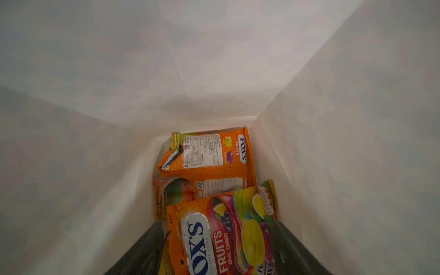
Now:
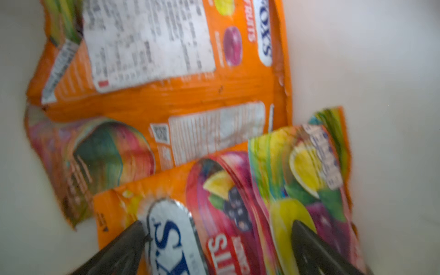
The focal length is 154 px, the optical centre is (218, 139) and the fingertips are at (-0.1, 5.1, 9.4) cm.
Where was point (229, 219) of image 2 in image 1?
[223, 225]
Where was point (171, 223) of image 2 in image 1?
[199, 223]
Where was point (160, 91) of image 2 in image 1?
[203, 170]
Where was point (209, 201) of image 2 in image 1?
[215, 216]
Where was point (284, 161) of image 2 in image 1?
[249, 201]
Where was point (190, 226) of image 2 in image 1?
[207, 226]
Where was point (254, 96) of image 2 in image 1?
[238, 174]
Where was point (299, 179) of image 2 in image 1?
[256, 209]
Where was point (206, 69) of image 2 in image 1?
[220, 164]
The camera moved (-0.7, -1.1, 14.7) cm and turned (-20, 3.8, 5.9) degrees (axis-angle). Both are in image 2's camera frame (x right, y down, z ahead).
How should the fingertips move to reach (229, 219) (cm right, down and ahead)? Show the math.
Match in image 1: (223, 225)
Lens distortion: small, but non-square pixels can throw off triangulation
Depth ≈ 8.9 cm
Right of the camera ≈ 0.6 cm
Down from the camera ≈ 4.3 cm
From the fingertips = (right, down, depth) − fingertips = (0.6, 4.3, 8.9) − (-0.1, 5.1, 9.4) = (0.7, -0.8, -0.5) cm
Would the fingertips close on that exact spot? yes
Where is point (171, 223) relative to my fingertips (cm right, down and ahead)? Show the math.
Match in image 1: (199, 223)
Lens distortion: small, but non-square pixels can throw off triangulation
Depth ≈ 8.8 cm
Right of the camera ≈ -2.7 cm
Down from the camera ≈ 4.5 cm
From the fingertips = (right, down, depth) − fingertips = (-2.7, 4.5, 8.8) − (-0.1, 5.1, 9.4) = (-2.6, -0.6, -0.6) cm
Would the fingertips close on that exact spot? maybe
